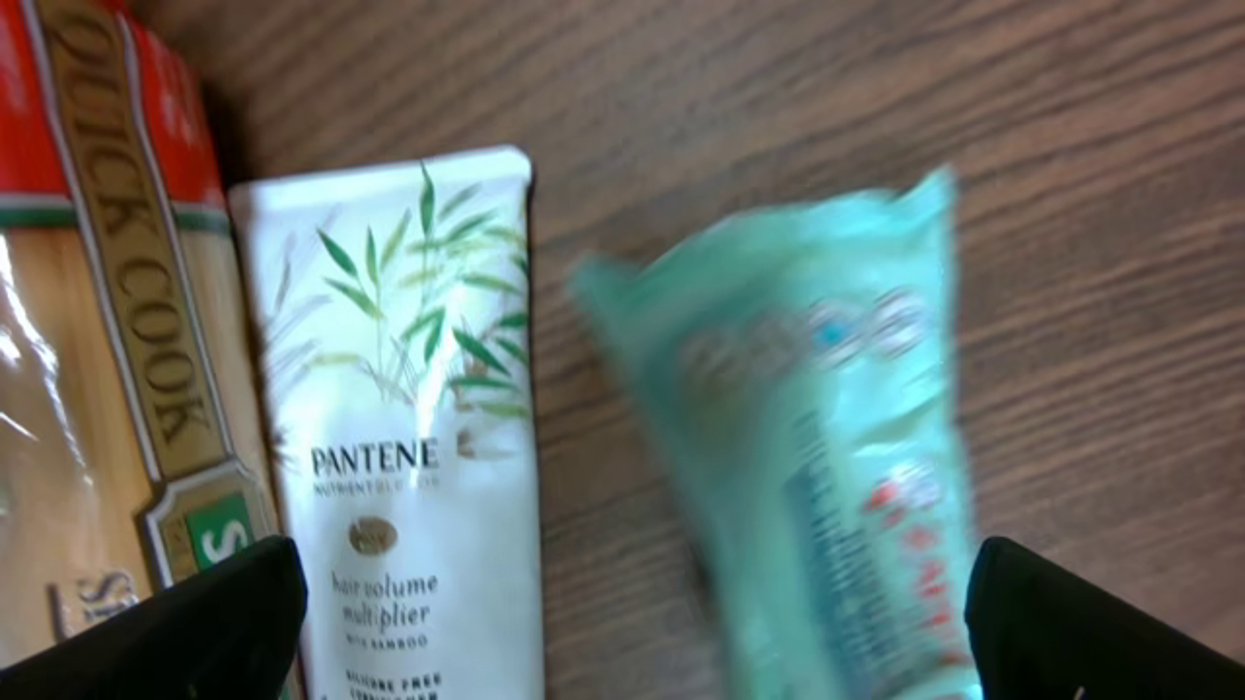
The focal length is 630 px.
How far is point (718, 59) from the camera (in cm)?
15.0
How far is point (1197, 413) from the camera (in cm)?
15.4
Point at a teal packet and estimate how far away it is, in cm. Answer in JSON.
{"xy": [775, 337], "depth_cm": 14.0}
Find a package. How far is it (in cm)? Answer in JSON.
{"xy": [382, 245], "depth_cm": 14.4}
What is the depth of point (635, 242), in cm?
15.7
